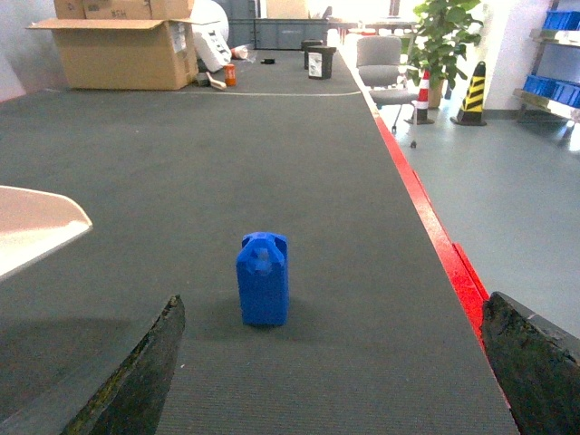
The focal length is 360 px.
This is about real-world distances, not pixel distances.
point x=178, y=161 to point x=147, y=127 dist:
30.1 cm
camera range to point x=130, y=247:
50.6 cm
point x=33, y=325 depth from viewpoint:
38.0 cm
